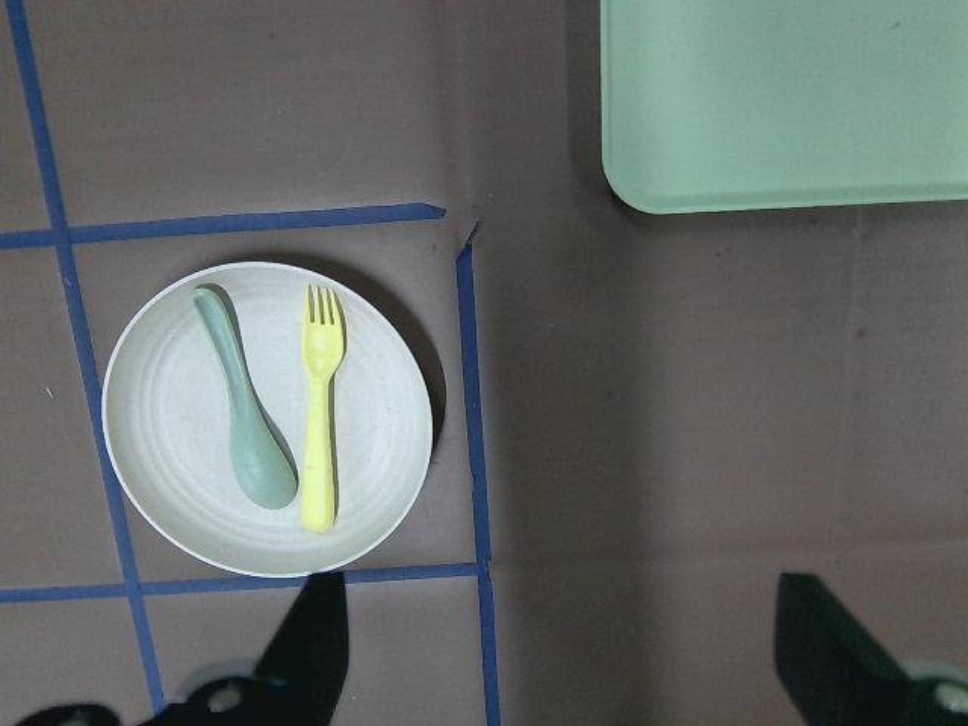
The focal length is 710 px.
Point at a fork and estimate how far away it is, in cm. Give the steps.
Location: (324, 331)
Edge pixels: (320, 531), (324, 289)
Apparent size = √((324 − 320)² + (531 − 289)²) = 242 px
Physical size ≈ 15.8 cm
Depth = focal length × physical size / apparent size = 710 × 15.8 / 242 = 46.4 cm
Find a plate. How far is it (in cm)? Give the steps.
Location: (167, 400)
Edge pixels: (103, 418), (430, 418)
Apparent size = 430 − 103 = 327 px
Physical size ≈ 19.9 cm
Depth = focal length × physical size / apparent size = 710 × 19.9 / 327 = 43.2 cm
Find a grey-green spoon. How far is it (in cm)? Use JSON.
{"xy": [260, 465], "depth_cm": 45.0}
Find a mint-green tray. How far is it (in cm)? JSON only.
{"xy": [744, 105], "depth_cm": 41.2}
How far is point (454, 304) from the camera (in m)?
0.44
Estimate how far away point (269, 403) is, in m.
0.45
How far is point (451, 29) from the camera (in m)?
0.40
